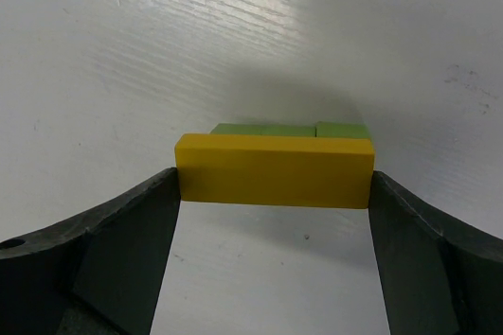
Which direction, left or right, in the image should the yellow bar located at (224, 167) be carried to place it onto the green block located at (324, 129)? Right.
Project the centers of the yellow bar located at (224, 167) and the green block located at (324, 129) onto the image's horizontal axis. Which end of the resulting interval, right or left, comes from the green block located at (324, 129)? Right.
